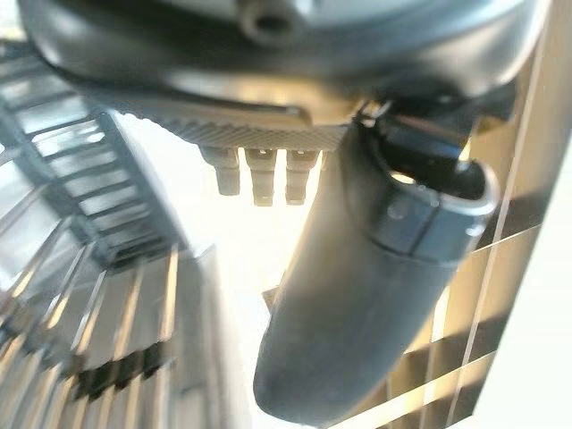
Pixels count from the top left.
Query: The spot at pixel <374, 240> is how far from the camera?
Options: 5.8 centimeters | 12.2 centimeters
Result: 5.8 centimeters
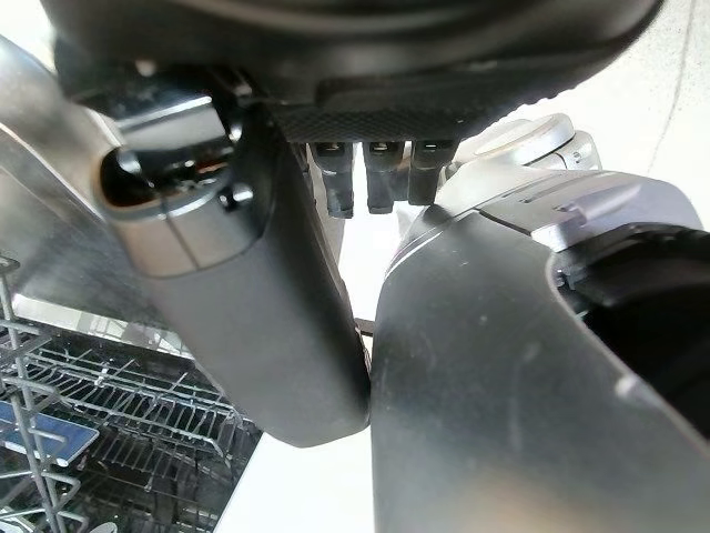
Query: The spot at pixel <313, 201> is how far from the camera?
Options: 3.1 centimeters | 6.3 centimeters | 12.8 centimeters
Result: 6.3 centimeters
